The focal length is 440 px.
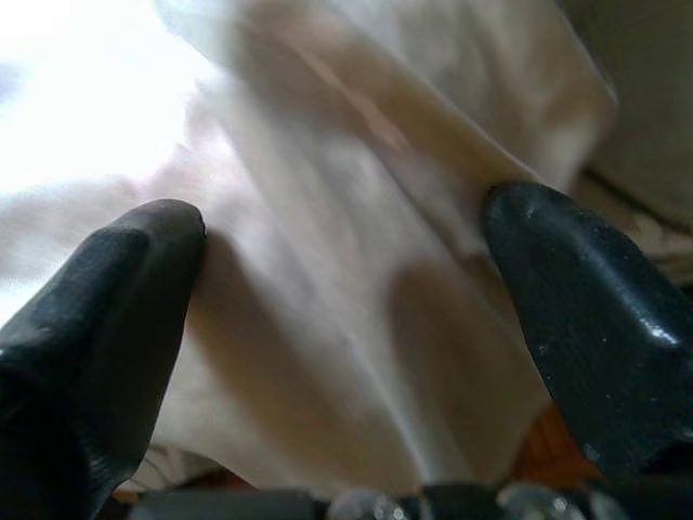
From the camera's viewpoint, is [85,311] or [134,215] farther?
[134,215]

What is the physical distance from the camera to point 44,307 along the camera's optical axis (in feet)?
0.191

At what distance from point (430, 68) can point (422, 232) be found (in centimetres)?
3.7

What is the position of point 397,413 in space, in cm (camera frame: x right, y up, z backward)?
(1.2, -3.8, -10.3)

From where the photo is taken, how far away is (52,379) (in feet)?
0.170

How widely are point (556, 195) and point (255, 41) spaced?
0.216 ft

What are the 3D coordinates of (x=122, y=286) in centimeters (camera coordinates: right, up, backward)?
(-3.3, -0.4, -6.3)

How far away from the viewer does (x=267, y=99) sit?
3.60 inches

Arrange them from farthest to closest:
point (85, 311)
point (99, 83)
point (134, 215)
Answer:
point (99, 83) > point (134, 215) > point (85, 311)

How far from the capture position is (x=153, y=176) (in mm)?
100

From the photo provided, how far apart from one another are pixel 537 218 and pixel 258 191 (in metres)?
0.058

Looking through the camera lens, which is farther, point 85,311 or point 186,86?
point 186,86

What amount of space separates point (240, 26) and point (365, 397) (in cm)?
8.5

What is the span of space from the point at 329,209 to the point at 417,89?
0.032 m

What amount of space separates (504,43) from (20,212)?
12.2 cm

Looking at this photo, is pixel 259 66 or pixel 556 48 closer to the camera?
pixel 259 66

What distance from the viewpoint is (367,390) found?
103mm

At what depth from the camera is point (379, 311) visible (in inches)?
3.88

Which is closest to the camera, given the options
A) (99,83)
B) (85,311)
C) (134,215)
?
(85,311)

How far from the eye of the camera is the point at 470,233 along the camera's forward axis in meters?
0.100

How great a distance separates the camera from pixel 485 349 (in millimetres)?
107

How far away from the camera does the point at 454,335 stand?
0.105m

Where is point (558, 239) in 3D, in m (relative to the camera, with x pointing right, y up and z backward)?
(0.036, 0.003, -0.072)
